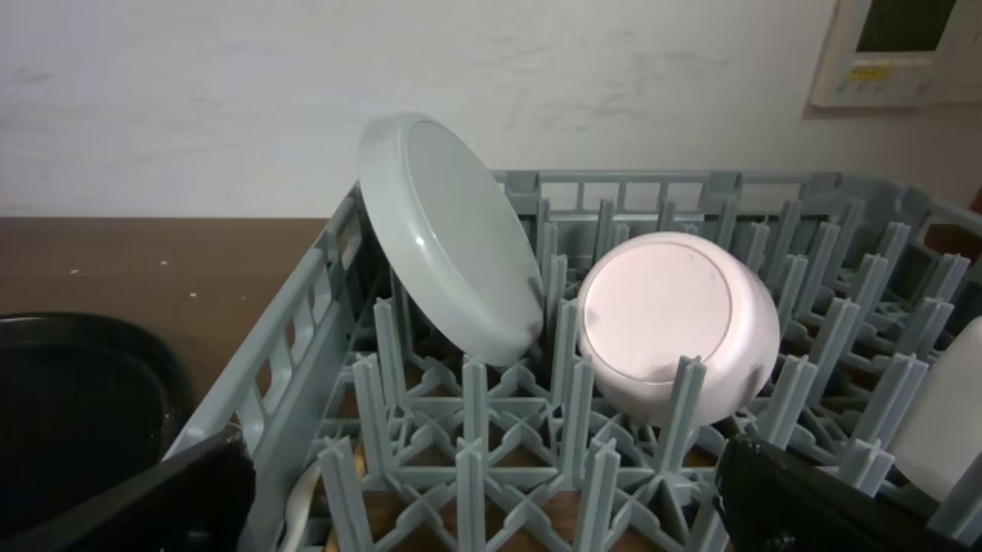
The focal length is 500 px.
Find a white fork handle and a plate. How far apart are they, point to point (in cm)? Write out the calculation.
White fork handle: at (303, 505), depth ≈ 25.4 cm
Plate: at (453, 230), depth ≈ 28.7 cm
Difference across the image ≈ 16.2 cm
Depth difference = 28.7 − 25.4 = 3.3 cm
Straight-line distance = √(difference across the image² + depth difference²) = √(16.2² + 3.3²) = 16.5 cm
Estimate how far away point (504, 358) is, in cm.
30.9
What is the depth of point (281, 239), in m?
0.585
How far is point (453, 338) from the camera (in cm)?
27.6
